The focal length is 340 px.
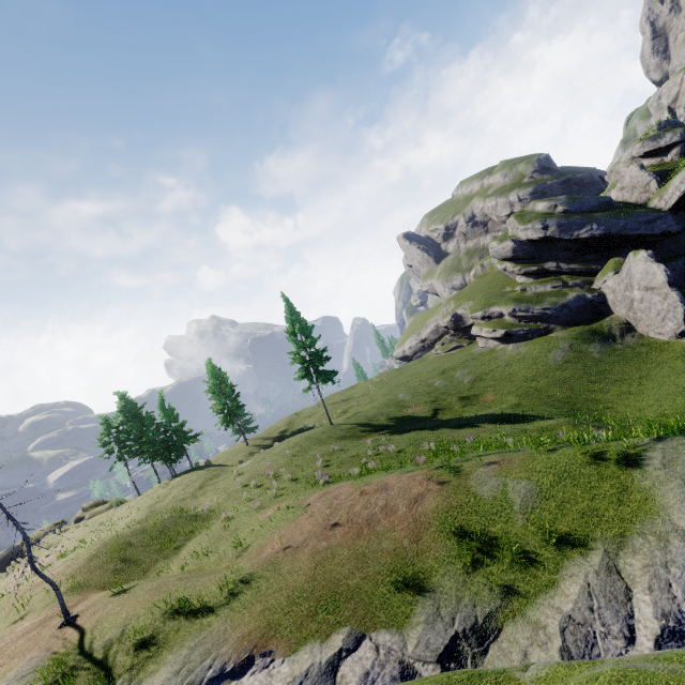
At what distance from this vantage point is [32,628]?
45.3 feet

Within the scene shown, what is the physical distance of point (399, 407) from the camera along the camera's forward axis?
125 ft

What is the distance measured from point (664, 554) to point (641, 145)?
2103 inches

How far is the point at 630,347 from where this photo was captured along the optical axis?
33344mm

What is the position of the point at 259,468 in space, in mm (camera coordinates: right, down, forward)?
(-7228, 10958, 29844)

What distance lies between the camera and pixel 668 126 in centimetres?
4084

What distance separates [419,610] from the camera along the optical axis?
932 cm

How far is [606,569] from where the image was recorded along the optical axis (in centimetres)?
825

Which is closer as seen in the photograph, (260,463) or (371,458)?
(371,458)

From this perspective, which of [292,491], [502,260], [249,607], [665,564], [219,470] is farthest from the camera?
[502,260]

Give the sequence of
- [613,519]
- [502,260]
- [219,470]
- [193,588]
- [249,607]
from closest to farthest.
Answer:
[613,519]
[249,607]
[193,588]
[219,470]
[502,260]

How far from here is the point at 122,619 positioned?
12.2 meters

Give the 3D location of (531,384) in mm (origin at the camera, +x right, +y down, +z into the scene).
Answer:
(18339, 4104, 33250)

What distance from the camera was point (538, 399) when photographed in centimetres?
3067

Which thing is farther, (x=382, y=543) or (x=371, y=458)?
(x=371, y=458)

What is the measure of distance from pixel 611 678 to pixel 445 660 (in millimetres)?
4777

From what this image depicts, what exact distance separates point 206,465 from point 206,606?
29.7m

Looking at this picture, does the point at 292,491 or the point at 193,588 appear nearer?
the point at 193,588

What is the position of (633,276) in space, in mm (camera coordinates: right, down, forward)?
(29165, -6606, 34375)

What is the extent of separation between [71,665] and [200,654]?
186 inches

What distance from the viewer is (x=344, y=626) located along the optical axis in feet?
30.9

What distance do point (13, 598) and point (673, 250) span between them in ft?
205

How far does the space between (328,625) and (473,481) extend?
666 cm
